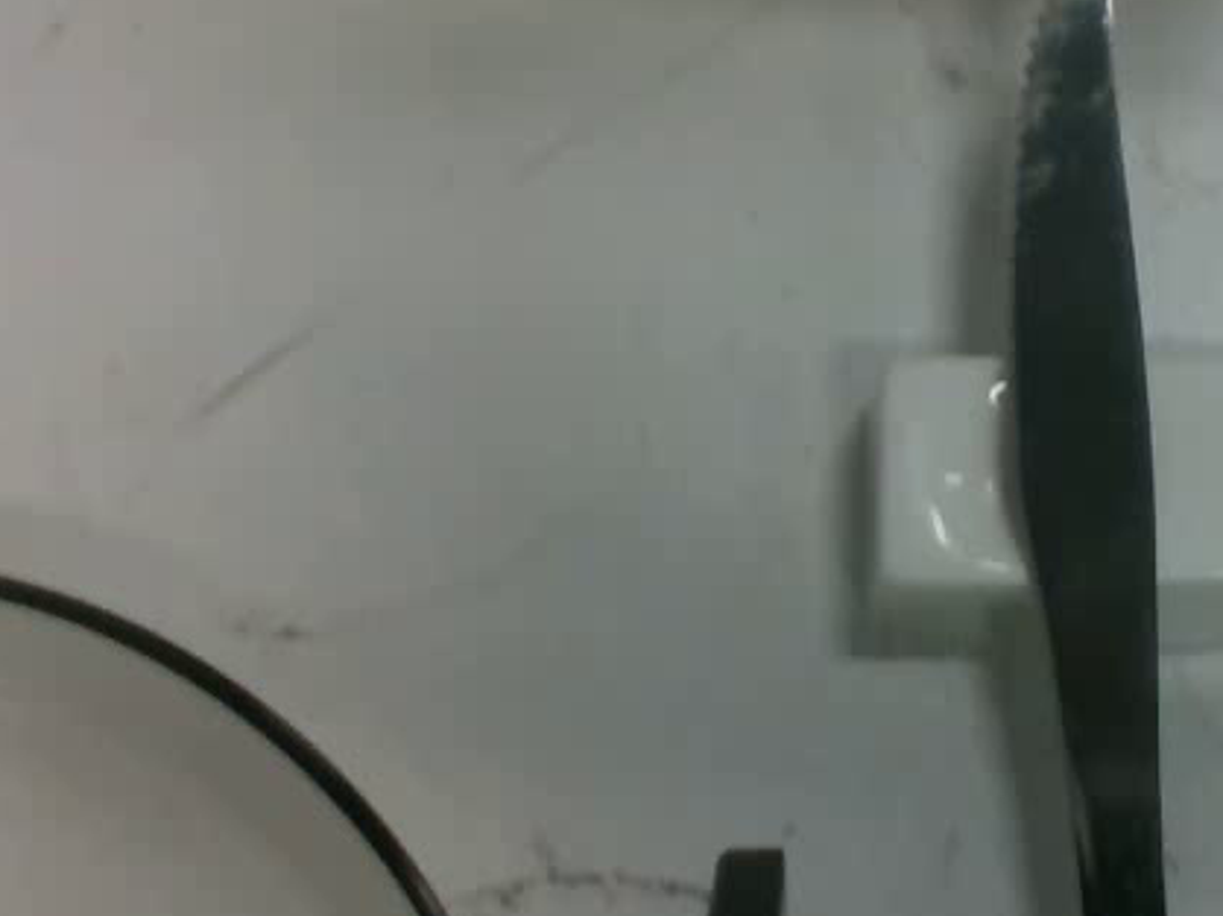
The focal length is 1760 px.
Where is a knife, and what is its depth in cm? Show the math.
Pixel: (1081, 378)
Opposite edges: (1030, 549), (1153, 539)
Size in the image = √((1153 - 1030)² + (549 - 539)²) = 123 px
Real size ≈ 1.5 cm
Distance from the camera = focal length · real size / size in the image = 1760 · 1.5 / 123 = 21.5 cm
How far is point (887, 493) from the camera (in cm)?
22.3
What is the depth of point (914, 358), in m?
0.246
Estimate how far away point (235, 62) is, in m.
0.257
